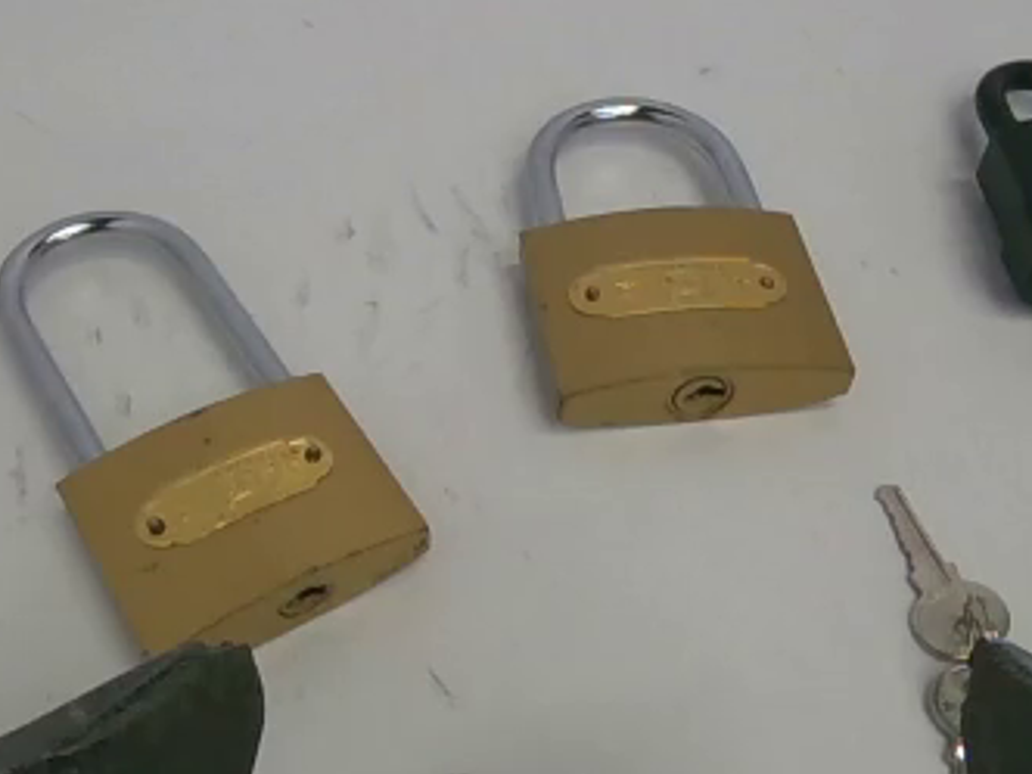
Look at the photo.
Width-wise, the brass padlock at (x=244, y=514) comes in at 5.4 centimetres.
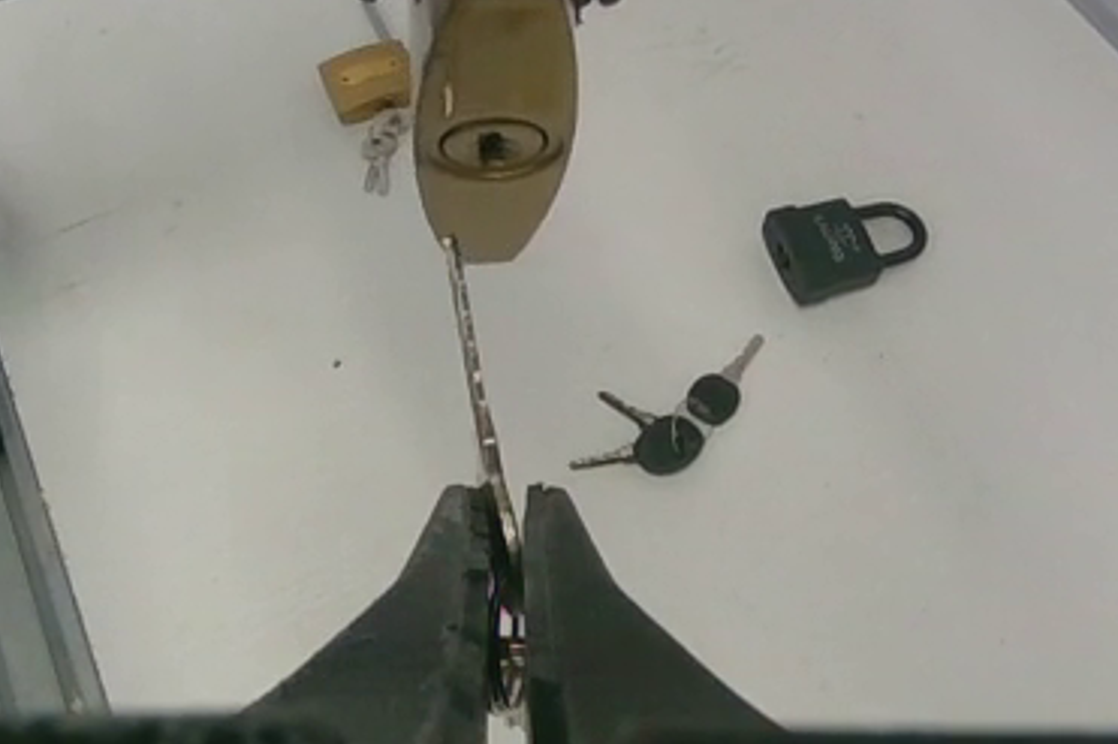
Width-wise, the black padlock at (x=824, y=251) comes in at 5.3 centimetres.
